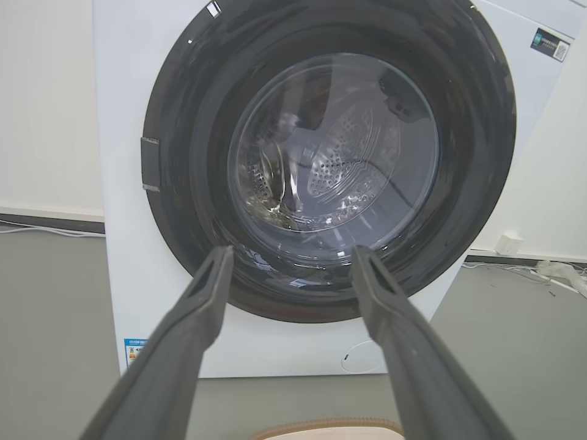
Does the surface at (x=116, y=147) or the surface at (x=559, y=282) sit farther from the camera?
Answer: surface at (x=559, y=282)
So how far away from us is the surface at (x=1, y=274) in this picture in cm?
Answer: 73.5
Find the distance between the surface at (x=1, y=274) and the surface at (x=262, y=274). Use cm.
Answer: 76.1
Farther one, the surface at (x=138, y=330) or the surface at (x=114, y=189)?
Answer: surface at (x=138, y=330)
